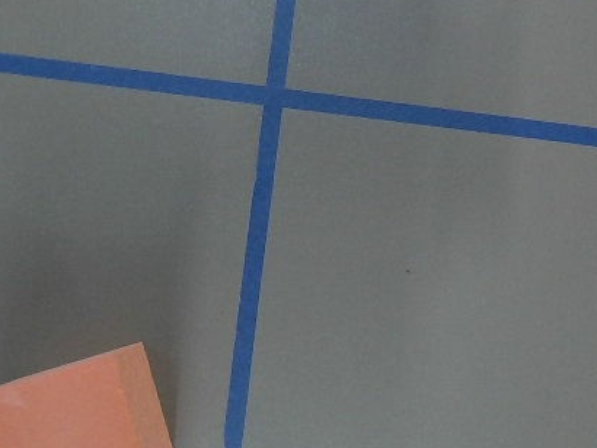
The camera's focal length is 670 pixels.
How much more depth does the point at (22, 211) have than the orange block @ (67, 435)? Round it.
approx. 7 centimetres
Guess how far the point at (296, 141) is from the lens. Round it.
approx. 35 centimetres
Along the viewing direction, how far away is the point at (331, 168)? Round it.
approx. 35 centimetres
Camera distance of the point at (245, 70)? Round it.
approx. 36 centimetres
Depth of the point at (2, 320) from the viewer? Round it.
approx. 34 centimetres
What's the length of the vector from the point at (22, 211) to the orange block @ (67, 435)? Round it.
approx. 13 centimetres
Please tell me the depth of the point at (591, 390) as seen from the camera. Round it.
approx. 35 centimetres
